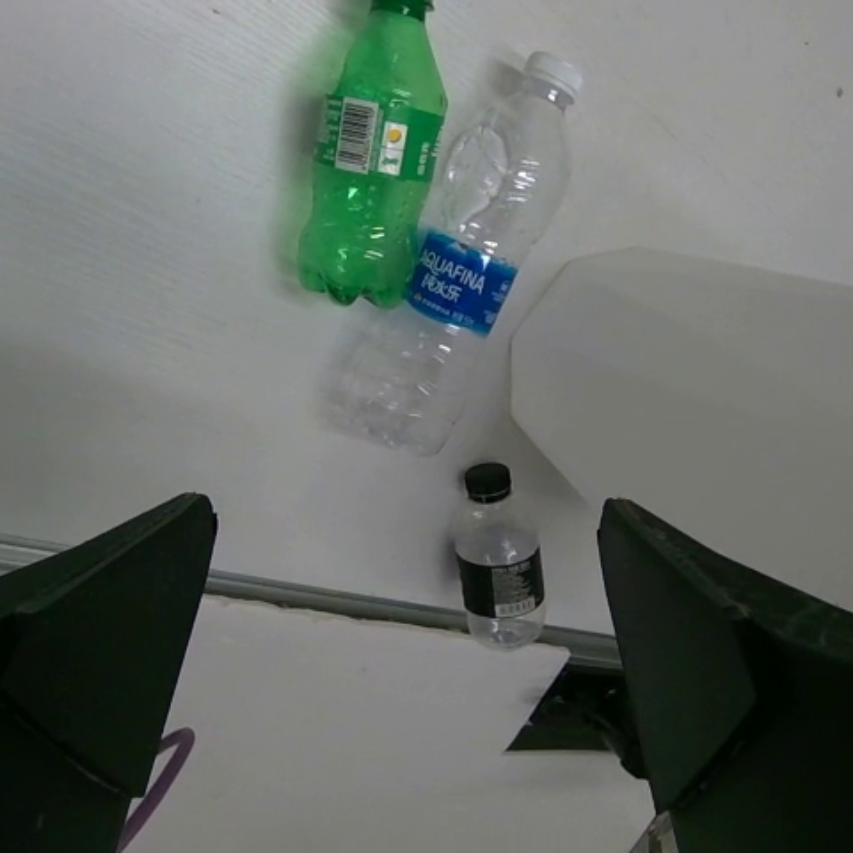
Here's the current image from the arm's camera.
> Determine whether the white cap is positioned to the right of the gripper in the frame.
Yes
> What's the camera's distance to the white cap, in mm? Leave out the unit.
355
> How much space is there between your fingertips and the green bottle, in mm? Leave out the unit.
231
